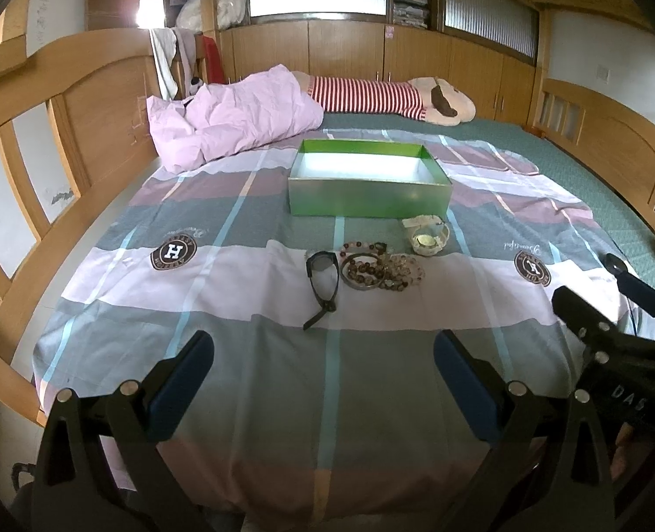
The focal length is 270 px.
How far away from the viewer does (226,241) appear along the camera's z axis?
402 mm

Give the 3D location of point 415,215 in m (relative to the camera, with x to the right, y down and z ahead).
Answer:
(0.151, -0.085, 0.437)

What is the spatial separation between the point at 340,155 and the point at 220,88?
470 millimetres

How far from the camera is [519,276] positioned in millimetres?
346

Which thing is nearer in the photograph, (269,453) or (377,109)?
(269,453)

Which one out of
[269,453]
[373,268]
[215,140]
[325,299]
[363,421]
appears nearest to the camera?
[269,453]

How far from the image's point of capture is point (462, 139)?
83.3 centimetres

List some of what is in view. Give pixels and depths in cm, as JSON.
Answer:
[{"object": "black watch", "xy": [322, 280], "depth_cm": 34.8}, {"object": "bed", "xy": [245, 393], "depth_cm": 23.6}]

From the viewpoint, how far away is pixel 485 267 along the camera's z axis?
0.362 metres

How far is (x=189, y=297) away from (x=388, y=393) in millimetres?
270

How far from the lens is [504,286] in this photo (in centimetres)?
33.3

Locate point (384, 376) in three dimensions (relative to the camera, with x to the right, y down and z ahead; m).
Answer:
(0.058, 0.113, 0.253)

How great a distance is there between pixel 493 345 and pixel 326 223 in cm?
31.1

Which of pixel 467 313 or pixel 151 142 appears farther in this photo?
pixel 151 142

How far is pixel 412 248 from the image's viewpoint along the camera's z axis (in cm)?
39.3

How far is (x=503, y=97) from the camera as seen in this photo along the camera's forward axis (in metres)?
1.128

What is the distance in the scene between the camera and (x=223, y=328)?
0.290m

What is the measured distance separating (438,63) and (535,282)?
1.335 m
